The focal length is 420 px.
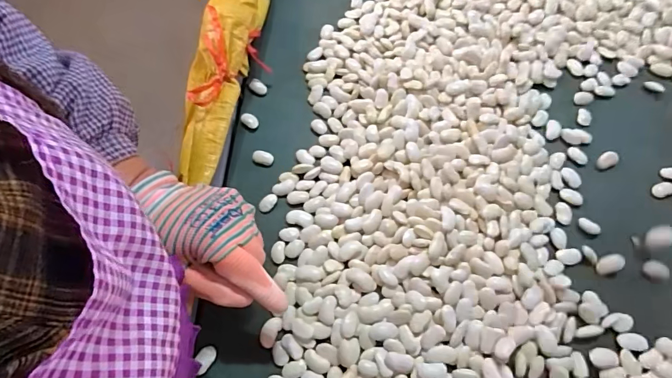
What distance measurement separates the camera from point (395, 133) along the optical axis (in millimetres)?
429

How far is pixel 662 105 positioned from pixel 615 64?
6.6cm

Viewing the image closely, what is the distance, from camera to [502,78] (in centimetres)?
45.6

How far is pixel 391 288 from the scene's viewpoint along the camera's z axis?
375mm

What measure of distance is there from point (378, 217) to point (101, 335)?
257 mm

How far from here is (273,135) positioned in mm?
443

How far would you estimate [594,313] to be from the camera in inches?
14.19

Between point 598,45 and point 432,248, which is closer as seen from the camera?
point 432,248

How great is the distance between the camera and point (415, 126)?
1.407 feet

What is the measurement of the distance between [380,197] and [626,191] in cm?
24.6

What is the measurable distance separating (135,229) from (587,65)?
495mm

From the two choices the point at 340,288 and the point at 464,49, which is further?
the point at 464,49

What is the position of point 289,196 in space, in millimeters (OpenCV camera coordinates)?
(-46, 7, 415)

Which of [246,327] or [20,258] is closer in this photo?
[20,258]

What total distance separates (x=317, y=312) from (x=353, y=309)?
32 mm

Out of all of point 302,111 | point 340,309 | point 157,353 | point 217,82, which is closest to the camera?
point 157,353

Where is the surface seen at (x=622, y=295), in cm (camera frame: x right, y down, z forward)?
(25.7, 9.6, 37.5)

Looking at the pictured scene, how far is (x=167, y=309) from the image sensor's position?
22.8cm

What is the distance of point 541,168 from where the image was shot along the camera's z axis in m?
0.421

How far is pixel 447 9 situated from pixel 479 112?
144 mm

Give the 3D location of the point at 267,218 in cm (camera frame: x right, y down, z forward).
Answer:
(-6.7, 2.9, 40.9)

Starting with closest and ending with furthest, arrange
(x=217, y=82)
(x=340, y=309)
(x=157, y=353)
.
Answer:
(x=157, y=353), (x=340, y=309), (x=217, y=82)

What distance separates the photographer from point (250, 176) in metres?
0.425
